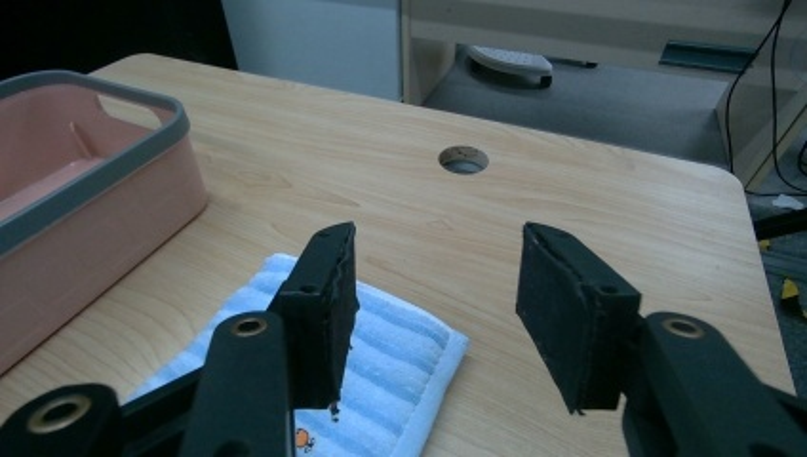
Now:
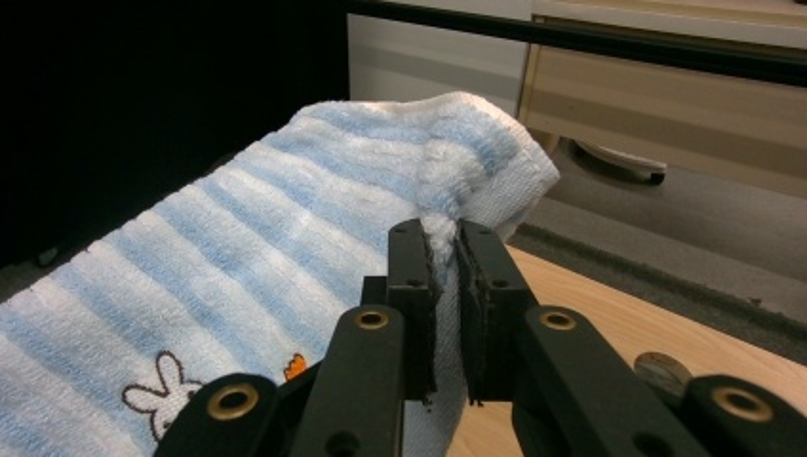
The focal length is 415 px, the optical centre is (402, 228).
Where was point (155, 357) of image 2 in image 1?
out of view
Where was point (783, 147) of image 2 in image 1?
[631, 23]
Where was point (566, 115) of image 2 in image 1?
[445, 18]
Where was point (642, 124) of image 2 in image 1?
[514, 18]
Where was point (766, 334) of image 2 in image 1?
hidden
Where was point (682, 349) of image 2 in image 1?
[484, 141]
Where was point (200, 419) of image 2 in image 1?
on the gripper
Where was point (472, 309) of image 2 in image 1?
on the gripper
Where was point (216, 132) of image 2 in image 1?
hidden
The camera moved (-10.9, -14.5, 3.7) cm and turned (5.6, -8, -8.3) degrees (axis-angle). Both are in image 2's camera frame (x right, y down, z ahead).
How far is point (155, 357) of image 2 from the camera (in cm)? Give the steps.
In image 1: out of view, so can't triangulate
Depth ≈ 11.8 cm
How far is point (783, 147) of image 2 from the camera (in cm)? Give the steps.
In image 1: (631, 23)
Lens distortion: small
With the camera's turn undone = (631, 23) rotated by (-5.6, 8, 8.3) degrees = (729, 95)
Parallax in x = 729 − 783 = -54 px
Pixels from centre = 729 − 402 = 327 px
Depth = (focal length × move right − pixels from centre × move ahead) / parallax = (415 × (-10.9) − 327 × 3.7) / (-54) = (-4523.5 − 1209.9) / (-54) = -5733.4 / (-54) = 106.2 cm
